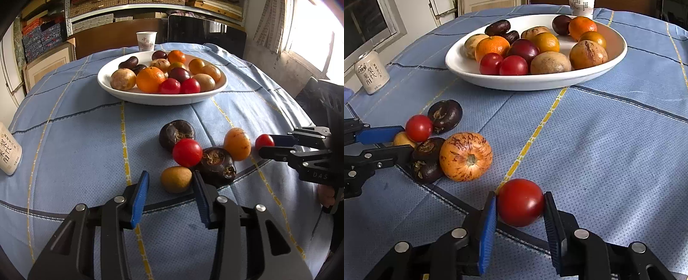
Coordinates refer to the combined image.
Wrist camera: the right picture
Prompt: which one is more distant the spot at pixel (455, 205) or the white bowl seen at (619, 56)
Response: white bowl seen at (619, 56)

Prompt: Looking at this photo, what's the depth of the red tomato seen at (520, 202)? In millimeters, please. Number only.
Response: 107

Prompt: hey which is further back, the spot at pixel (482, 244) or the spot at pixel (545, 220)
Response: spot at pixel (545, 220)

Prompt: Which of the spot at pixel (460, 184) and the spot at pixel (494, 54) is at the front, depth-wise?
Response: spot at pixel (460, 184)

Prompt: What's the distance from my viewpoint to the spot at pixel (458, 110)? In millimeters, please. Number only.
Response: 189

Prompt: Measure how far the white bowl seen at (619, 56) and the red tomato seen at (520, 202) are from each other. In millimeters, please. Number only.
Response: 183

Prompt: Estimate, in the real 3D scene, the distance from the spot at pixel (460, 184) to the spot at pixel (455, 205). In millimeters, please. Number only.
Response: 19

